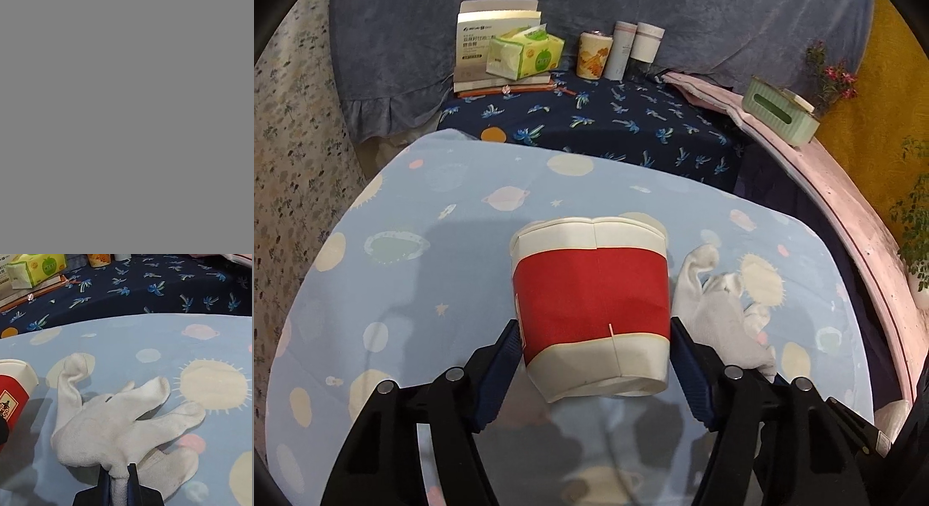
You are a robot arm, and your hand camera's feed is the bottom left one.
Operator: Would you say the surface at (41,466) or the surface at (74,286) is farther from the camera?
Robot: the surface at (74,286)
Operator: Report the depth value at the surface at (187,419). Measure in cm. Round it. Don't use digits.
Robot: fifteen centimetres
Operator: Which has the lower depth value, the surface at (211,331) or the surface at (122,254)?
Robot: the surface at (211,331)
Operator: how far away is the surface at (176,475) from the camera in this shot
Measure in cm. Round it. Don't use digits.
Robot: twelve centimetres
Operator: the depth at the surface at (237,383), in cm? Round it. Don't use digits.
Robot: eighteen centimetres
